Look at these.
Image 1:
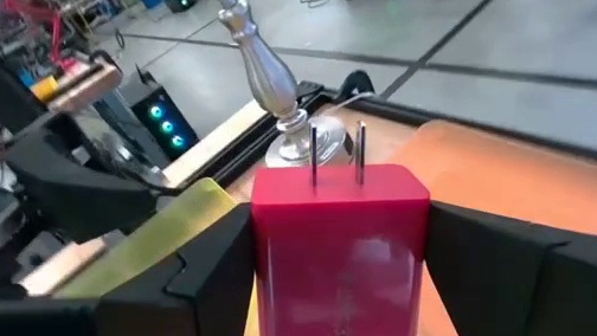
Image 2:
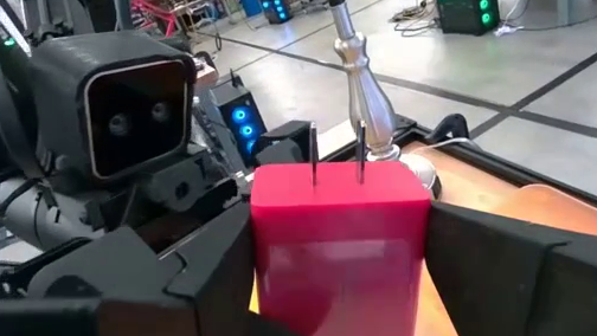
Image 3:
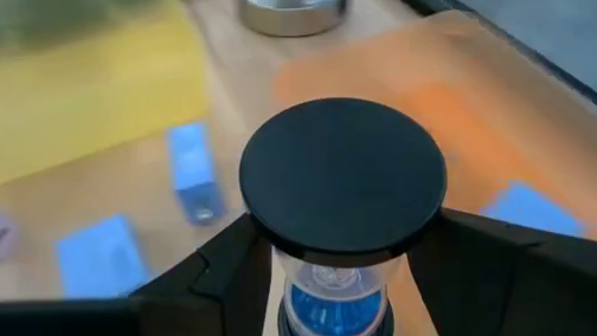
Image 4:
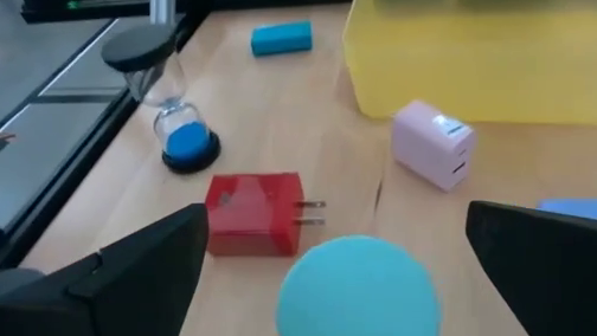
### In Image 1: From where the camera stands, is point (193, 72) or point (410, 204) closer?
Point (410, 204).

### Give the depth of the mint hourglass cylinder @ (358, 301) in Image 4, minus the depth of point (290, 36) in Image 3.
-30cm.

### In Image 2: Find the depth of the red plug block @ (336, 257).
10cm.

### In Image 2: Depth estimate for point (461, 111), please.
236cm.

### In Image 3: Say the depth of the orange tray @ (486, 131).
33cm.

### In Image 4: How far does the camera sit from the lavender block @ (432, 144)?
22cm.

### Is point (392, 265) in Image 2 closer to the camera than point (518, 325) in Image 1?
No.

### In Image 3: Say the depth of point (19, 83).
37cm.

